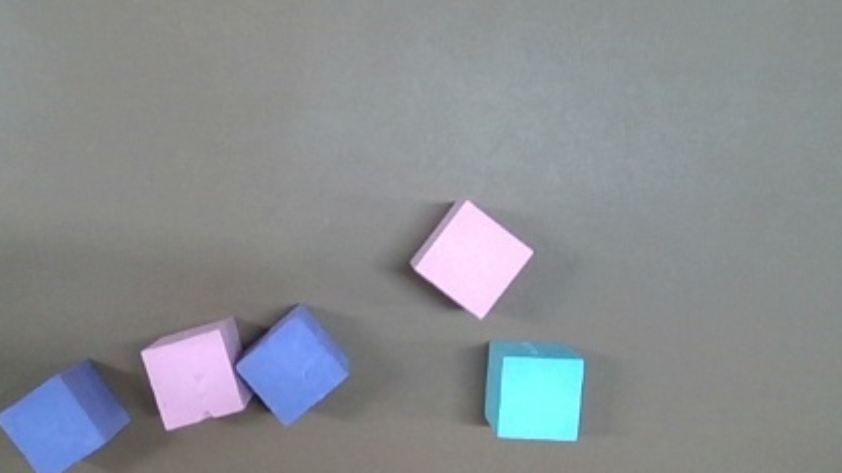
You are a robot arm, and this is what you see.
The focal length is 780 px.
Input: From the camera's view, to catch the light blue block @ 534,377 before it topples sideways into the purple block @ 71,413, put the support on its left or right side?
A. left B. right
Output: A. left
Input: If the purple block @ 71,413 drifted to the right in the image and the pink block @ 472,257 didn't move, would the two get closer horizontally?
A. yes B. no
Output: A. yes
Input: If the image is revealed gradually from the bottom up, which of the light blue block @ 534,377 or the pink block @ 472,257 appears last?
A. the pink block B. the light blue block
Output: A. the pink block
